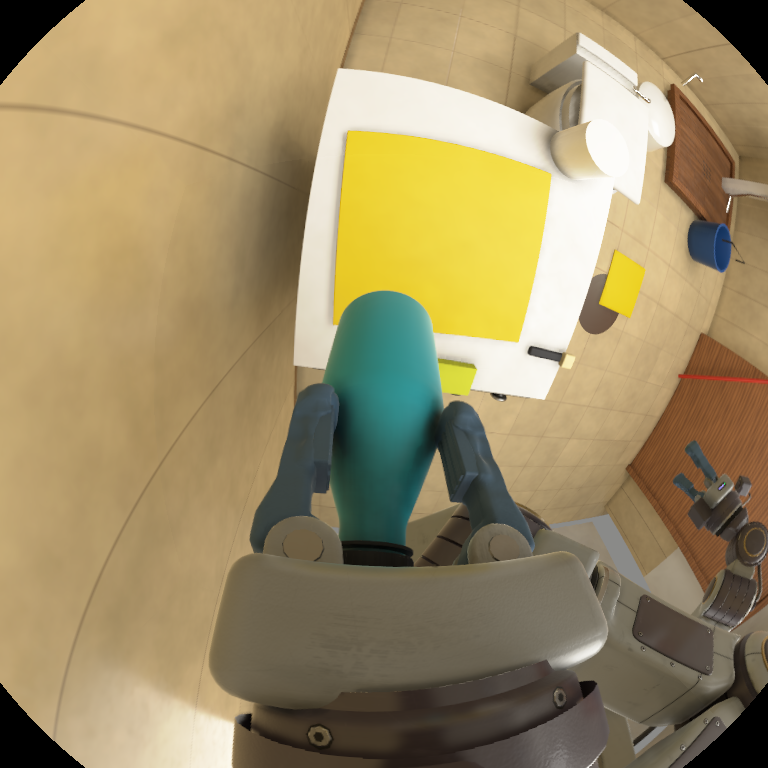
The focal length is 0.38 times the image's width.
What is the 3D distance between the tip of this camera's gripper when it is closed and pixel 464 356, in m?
0.501

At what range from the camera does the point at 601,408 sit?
5.884 ft

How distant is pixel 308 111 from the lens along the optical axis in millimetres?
635

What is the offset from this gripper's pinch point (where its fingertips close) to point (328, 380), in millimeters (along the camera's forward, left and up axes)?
(10, 27, 15)

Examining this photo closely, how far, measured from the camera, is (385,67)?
2.520 feet

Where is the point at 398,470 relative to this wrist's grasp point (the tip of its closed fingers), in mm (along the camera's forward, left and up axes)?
(-17, -3, -18)

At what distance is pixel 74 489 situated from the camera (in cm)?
16.3

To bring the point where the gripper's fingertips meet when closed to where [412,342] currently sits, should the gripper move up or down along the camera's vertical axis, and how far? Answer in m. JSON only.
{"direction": "up", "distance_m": 0.034}

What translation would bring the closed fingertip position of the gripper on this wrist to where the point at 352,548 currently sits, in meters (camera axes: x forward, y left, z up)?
(-0.033, 0.013, -0.043)

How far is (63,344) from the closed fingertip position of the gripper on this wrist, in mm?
301

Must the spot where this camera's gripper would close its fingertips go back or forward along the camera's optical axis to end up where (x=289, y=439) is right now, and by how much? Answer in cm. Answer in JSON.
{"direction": "back", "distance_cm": 3.2}

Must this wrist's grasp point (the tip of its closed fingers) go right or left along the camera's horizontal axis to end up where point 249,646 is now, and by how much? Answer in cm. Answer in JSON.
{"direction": "left", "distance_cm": 2.0}

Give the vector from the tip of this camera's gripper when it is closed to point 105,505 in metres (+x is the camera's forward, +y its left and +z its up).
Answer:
(0.088, 0.327, -0.128)

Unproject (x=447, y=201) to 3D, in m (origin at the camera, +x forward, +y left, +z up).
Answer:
(0.426, -0.108, 0.312)

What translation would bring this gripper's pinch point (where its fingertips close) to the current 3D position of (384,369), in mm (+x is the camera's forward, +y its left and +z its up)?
(0, 2, 20)

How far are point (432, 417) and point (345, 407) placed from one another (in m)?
0.037

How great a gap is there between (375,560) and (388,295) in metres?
0.139

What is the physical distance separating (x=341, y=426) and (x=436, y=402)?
43 mm

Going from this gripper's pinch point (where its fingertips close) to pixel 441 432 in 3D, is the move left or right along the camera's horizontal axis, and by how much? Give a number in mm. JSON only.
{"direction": "right", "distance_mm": 22}

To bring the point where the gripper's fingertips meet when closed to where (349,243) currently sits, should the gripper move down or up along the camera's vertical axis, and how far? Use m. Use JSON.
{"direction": "up", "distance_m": 0.253}
